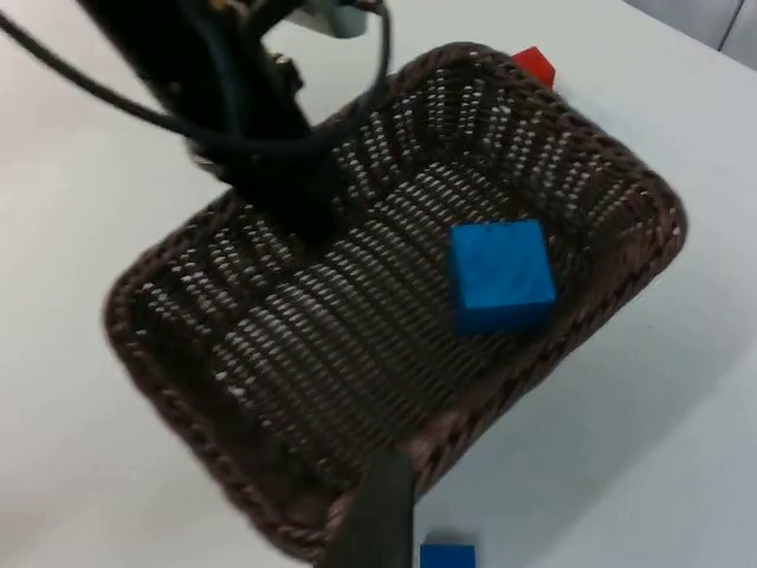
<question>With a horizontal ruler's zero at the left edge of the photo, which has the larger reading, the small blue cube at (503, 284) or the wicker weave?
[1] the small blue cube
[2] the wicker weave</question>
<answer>[1]</answer>
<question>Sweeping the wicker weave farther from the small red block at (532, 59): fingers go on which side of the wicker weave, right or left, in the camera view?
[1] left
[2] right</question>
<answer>[2]</answer>
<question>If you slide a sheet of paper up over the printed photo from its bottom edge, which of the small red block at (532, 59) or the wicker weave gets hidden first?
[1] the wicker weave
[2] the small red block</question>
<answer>[1]</answer>
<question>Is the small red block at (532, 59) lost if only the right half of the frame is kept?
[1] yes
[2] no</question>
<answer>[2]</answer>
